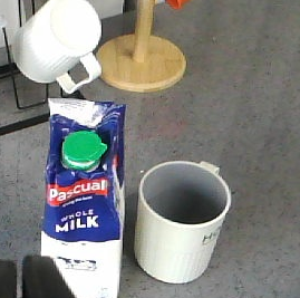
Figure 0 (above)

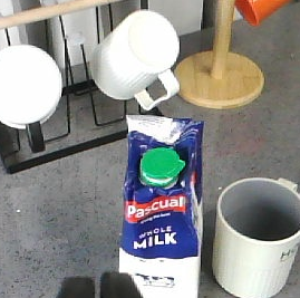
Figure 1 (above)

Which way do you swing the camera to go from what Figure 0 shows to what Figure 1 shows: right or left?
left
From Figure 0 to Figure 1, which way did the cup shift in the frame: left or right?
right
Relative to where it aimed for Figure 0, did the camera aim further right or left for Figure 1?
left
